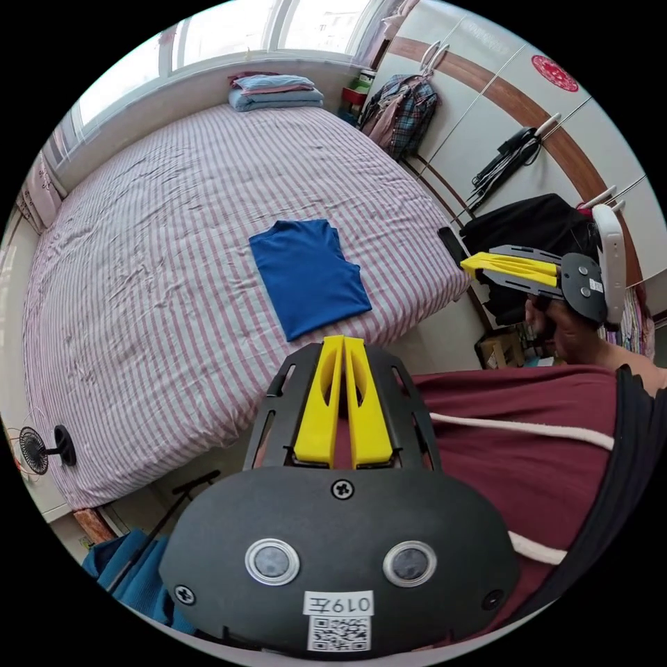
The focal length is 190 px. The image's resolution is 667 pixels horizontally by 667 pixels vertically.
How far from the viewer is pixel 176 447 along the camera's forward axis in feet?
1.351

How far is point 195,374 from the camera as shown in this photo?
0.465 m

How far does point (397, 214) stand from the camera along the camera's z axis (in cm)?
71.1

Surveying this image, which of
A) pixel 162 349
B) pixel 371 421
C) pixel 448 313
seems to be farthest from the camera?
pixel 448 313

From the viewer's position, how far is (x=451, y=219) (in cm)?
135.3

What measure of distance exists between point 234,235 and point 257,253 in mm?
129

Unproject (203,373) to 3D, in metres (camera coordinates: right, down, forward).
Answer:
(-0.375, 0.098, 0.472)

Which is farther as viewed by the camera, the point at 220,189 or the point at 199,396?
the point at 220,189

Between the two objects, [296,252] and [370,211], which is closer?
[296,252]

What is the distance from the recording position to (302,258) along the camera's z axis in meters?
0.572

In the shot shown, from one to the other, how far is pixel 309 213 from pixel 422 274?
481mm

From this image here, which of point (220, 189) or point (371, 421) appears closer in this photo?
point (371, 421)

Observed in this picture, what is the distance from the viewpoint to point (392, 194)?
73.3 cm

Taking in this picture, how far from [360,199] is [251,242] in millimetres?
485

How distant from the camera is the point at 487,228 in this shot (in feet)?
3.244

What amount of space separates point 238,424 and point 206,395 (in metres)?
0.124

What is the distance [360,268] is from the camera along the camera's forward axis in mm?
632

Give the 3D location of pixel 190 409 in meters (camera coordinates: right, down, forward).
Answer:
(-0.418, 0.203, 0.443)

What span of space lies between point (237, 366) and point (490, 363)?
198.2 cm

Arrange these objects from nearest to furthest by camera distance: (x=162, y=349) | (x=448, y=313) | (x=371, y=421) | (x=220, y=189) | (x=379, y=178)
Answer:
(x=371, y=421) → (x=162, y=349) → (x=220, y=189) → (x=379, y=178) → (x=448, y=313)

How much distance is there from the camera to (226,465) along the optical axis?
94.6cm

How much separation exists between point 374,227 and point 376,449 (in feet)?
2.566

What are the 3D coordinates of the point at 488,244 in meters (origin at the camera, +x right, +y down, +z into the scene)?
(1.078, -0.671, 1.042)
